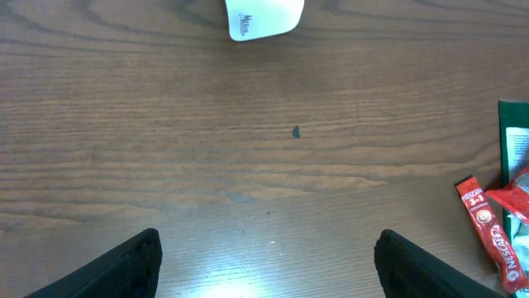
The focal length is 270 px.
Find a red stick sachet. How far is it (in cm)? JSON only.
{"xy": [489, 230], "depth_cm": 35.5}
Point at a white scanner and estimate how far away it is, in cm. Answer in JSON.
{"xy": [261, 19], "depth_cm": 30.4}
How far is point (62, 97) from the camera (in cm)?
30.4
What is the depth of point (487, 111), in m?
0.384
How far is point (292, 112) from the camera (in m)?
0.342
